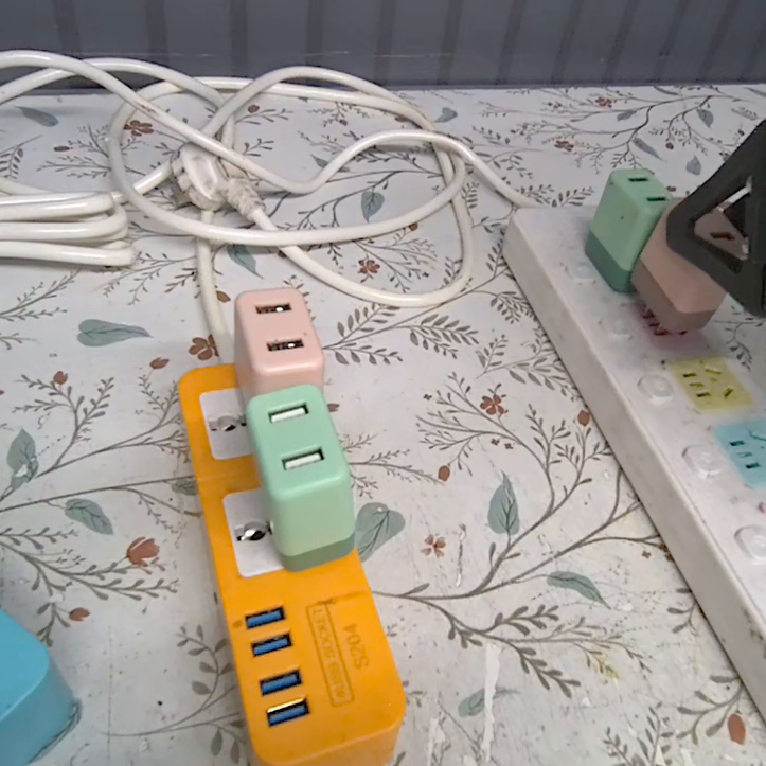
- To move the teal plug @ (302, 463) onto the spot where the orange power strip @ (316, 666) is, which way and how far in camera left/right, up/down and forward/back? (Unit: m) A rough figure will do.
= 0.00 right; 0.06 down; 0.01 forward
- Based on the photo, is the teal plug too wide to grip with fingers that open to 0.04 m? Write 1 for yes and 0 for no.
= 0
